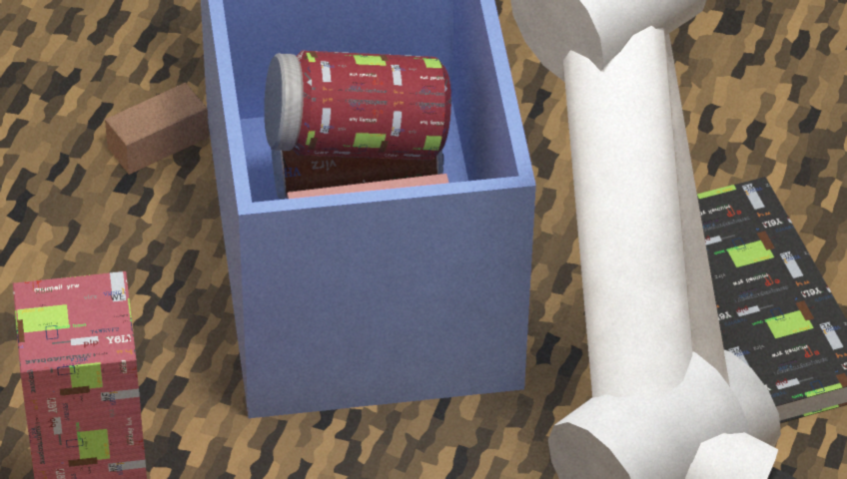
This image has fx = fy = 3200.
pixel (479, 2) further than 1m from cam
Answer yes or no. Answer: Yes.
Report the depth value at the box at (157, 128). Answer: 2.43m.
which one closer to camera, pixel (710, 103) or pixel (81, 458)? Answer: Pixel (81, 458).
